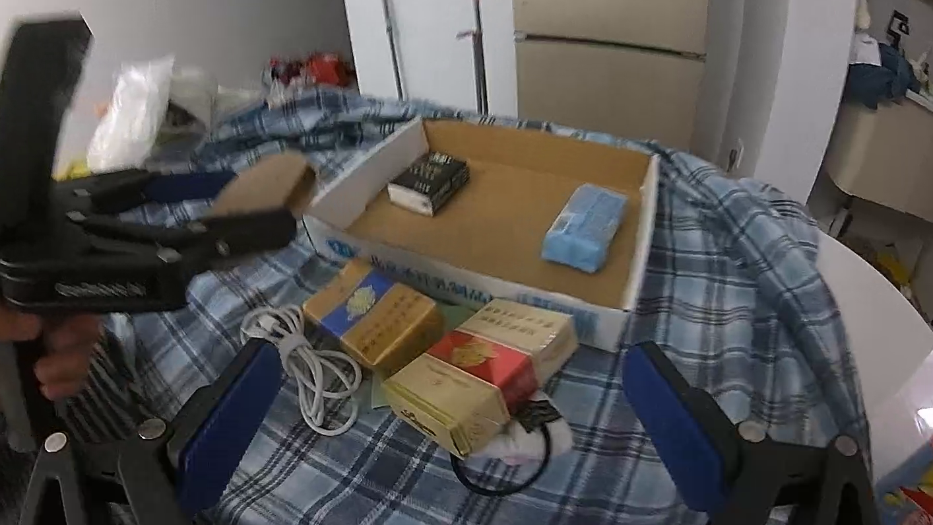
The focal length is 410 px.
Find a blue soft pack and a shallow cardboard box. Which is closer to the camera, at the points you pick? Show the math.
Blue soft pack: at (580, 238), depth ≈ 27.1 cm
Shallow cardboard box: at (474, 253), depth ≈ 31.0 cm
Compare the depths: 27.1 < 31.0
Closer: blue soft pack
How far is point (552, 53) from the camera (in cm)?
101.7
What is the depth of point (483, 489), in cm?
16.8
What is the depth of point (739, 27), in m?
1.101
